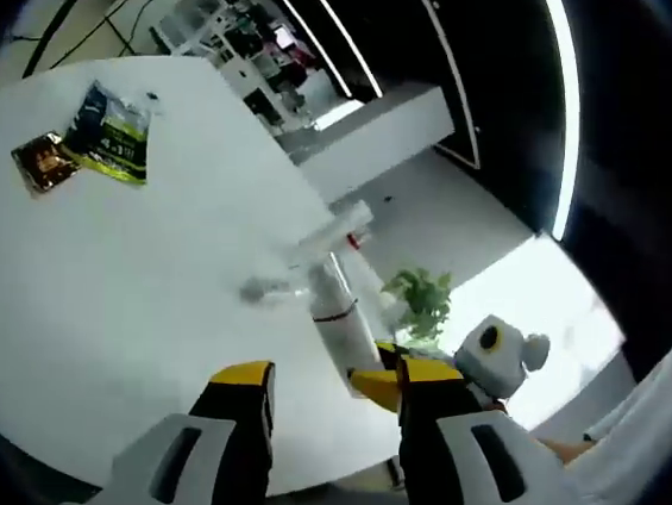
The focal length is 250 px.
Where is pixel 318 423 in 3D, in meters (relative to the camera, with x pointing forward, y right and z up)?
(0.274, -0.023, -0.222)

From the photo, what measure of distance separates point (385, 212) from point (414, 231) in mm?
591

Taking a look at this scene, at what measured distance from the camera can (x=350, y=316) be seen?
0.517 ft

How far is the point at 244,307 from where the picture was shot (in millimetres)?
290

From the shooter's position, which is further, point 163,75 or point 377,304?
point 377,304

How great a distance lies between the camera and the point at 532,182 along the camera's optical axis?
7.702 feet

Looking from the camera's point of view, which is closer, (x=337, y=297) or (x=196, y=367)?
(x=337, y=297)

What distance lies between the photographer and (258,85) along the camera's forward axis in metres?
1.81

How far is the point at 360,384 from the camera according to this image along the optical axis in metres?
0.15

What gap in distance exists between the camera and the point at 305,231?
716 mm

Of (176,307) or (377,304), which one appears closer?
(176,307)

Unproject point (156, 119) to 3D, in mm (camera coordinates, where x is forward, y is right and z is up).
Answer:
(272, -275, 200)

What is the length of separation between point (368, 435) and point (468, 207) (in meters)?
3.24

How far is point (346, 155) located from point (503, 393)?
118.25 inches

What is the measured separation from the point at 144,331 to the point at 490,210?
3.45 meters

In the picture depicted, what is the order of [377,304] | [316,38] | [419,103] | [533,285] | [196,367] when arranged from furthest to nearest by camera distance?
[316,38] → [419,103] → [533,285] → [377,304] → [196,367]

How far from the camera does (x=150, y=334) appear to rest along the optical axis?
15.1 cm

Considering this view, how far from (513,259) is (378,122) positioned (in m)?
2.23

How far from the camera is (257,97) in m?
2.12

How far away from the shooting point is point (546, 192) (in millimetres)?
2165

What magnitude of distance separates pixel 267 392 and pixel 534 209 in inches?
142.11

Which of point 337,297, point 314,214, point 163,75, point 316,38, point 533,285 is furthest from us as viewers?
point 316,38

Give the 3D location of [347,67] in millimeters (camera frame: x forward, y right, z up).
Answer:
(4509, 259, 4097)
